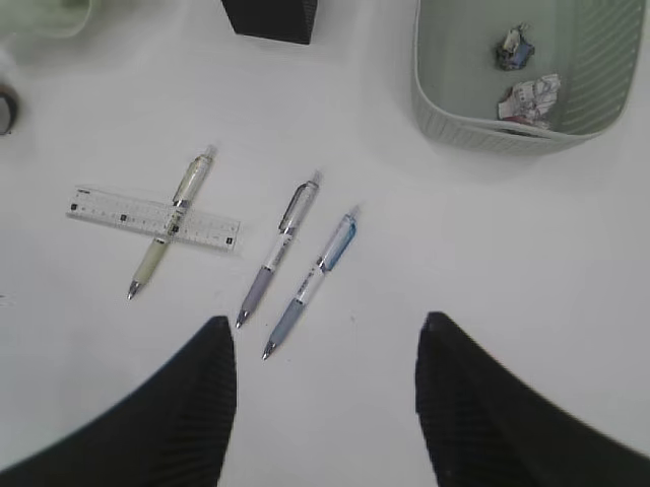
distance from camera to pixel (69, 438) - 7.2 cm
pixel (207, 420) distance from viewpoint - 9.6 cm
true distance pixel (69, 438) to pixel (207, 420) - 2.9 cm
how much farther pixel (412, 293) is than pixel (524, 448) - 35.8 cm
pixel (55, 67) camera distance - 47.5 cm
est. distance pixel (42, 224) to pixel (524, 448) - 47.9 cm
